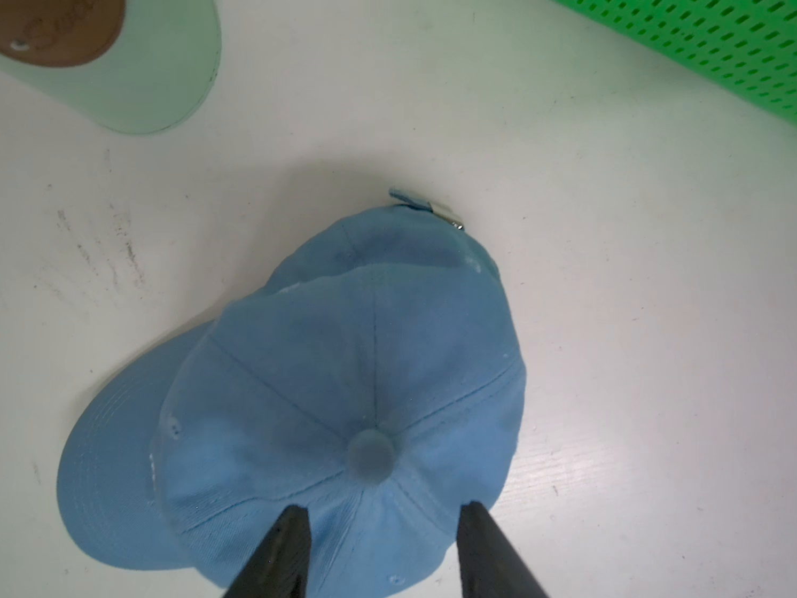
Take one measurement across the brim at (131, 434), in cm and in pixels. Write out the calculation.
Actual size ≈ 13.8 cm
Opposite edges: (119, 566), (139, 357)
Size in the image = sqrt((139 - 119)^2 + (566 - 357)^2) = 210 px
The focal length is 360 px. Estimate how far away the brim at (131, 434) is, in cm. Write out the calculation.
Depth = focal length * actual size / size in the image = 360 * 13.8 / 210 = 23.7 cm
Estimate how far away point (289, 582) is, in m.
0.079
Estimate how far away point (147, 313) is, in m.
0.234
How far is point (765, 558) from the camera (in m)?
0.235
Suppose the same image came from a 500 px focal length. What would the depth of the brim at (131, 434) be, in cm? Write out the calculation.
Depth = focal length * actual size / size in the image = 500 * 13.8 / 210 = 32.9 cm
